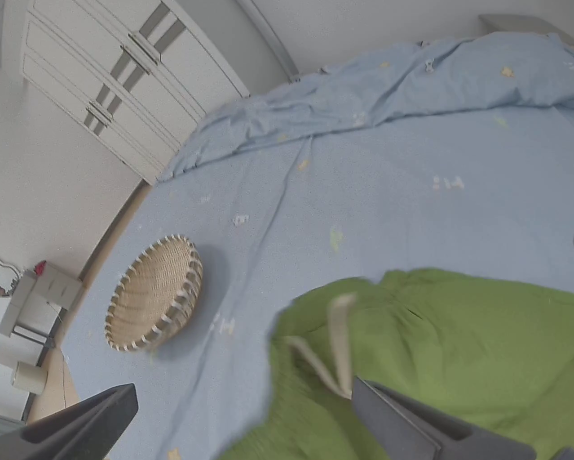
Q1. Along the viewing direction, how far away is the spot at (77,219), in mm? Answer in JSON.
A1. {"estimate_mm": 2240}

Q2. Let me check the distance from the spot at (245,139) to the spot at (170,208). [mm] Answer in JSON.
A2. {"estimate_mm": 362}

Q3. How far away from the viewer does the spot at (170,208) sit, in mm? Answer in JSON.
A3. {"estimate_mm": 786}

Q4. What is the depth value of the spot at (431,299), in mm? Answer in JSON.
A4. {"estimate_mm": 240}

